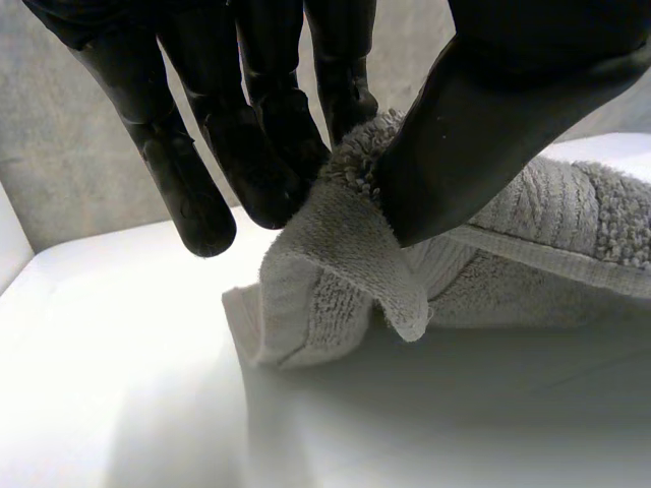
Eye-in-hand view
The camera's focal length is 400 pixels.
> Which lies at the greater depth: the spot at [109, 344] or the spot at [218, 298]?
the spot at [218, 298]
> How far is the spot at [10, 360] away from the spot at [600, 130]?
113.0 centimetres
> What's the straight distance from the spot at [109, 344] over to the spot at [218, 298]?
10.9 centimetres
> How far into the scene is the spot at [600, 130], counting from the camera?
90.8 centimetres
